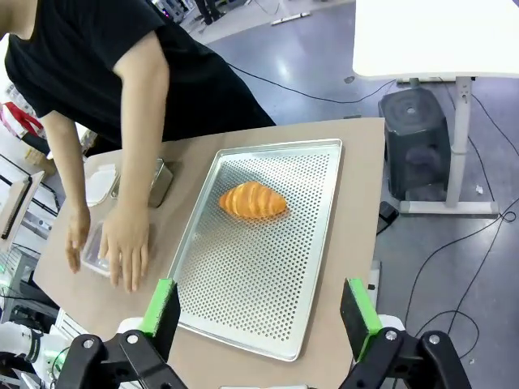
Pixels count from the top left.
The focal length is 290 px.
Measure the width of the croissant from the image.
Around 72mm
